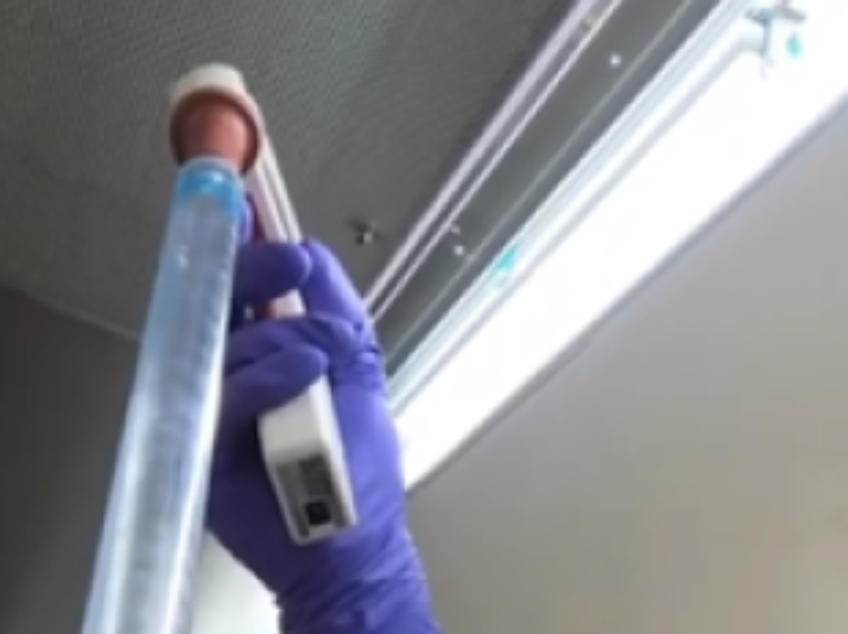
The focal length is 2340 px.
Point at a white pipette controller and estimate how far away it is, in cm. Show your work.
Location: (307, 414)
Edge pixels: (220, 64), (324, 539)
Span in the image = √((324 − 220)² + (539 − 64)²) = 486 px
Physical span ≈ 16.9 cm
Depth = focal length × physical span ÷ span in the image = 2340 × 16.9 ÷ 486 = 81.4 cm
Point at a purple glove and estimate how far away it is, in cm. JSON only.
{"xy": [359, 567], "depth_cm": 90.2}
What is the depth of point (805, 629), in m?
1.07
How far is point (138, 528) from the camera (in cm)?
70.8
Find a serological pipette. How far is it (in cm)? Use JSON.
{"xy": [165, 457], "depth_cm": 72.7}
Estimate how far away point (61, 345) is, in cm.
115.4
